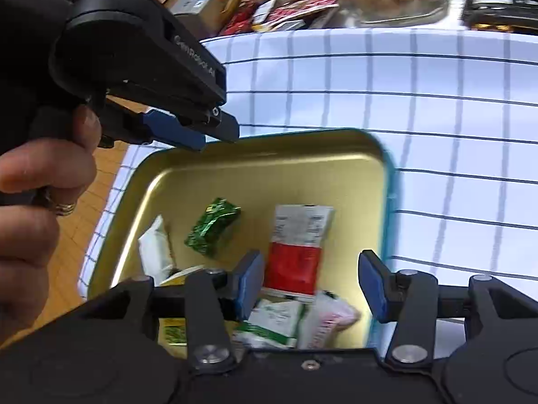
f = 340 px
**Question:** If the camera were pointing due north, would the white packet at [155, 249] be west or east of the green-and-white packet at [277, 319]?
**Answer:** west

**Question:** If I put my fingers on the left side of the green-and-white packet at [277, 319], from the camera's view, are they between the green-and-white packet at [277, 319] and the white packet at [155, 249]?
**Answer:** yes

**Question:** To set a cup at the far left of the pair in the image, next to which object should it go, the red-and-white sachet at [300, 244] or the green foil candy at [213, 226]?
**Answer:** the green foil candy

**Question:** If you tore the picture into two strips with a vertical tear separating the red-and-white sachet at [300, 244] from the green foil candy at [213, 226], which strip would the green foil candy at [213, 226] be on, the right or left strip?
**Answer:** left

